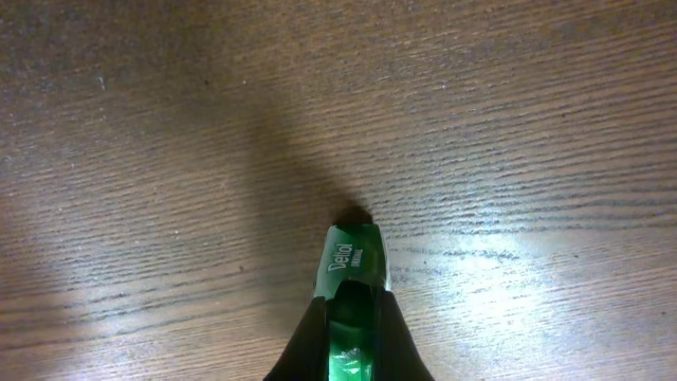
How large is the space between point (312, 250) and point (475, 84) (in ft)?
0.30

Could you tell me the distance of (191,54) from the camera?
0.12m

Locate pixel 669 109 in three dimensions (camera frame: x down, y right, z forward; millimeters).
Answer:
(-30, 127, 130)

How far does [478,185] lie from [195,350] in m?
0.15

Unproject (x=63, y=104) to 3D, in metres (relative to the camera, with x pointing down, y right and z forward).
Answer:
(-0.031, -0.100, 0.125)

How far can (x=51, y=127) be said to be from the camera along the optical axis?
0.13 metres

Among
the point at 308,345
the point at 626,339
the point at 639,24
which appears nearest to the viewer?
the point at 308,345

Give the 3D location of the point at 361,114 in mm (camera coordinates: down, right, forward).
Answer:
(-28, 10, 128)

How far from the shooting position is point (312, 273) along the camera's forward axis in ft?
0.50

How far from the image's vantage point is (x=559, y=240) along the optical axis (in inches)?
5.89

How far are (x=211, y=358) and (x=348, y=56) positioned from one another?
155 millimetres

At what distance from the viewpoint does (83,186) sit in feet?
0.45

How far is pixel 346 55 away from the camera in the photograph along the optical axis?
0.12 meters

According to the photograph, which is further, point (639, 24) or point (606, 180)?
point (606, 180)

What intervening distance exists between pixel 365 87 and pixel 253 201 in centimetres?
6.3

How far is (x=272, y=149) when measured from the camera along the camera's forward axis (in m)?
0.13

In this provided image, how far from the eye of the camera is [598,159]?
0.447 ft

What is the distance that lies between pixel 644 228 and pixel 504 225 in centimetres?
6.3

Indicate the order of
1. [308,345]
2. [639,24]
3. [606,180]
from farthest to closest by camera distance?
[606,180], [639,24], [308,345]

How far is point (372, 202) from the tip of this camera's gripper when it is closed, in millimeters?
57

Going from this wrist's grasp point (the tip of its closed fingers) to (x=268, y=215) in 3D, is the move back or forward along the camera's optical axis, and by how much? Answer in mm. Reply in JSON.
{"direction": "forward", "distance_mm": 47}

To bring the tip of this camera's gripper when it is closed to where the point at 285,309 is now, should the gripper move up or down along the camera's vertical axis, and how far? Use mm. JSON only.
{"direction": "down", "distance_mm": 21}

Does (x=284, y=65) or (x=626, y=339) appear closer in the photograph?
(x=284, y=65)

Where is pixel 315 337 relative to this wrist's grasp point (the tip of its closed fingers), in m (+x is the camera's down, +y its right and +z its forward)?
(-0.005, -0.004, -0.025)

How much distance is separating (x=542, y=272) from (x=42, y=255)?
222mm

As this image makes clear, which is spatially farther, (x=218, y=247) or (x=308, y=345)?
(x=218, y=247)

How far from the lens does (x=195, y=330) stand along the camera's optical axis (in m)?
0.16
